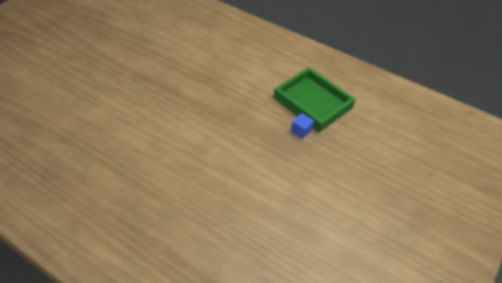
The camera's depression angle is 49 degrees.
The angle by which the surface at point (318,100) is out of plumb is 90 degrees.
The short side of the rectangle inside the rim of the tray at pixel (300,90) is 0.087 m.
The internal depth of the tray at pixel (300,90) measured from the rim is 0.019 m.
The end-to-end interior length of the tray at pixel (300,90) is 0.108 m.
